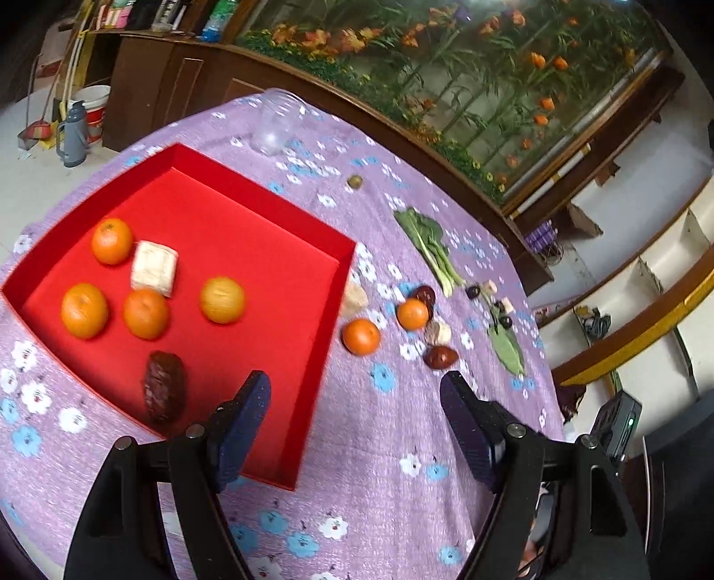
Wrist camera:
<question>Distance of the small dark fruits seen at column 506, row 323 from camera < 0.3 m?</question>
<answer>No</answer>
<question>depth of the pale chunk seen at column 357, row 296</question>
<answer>That's 0.253 m.</answer>
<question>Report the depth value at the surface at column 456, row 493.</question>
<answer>Roughly 0.210 m.</answer>
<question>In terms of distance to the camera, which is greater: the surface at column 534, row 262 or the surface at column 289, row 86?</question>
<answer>the surface at column 534, row 262</answer>
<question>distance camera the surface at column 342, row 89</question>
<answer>That's 1.014 m.</answer>
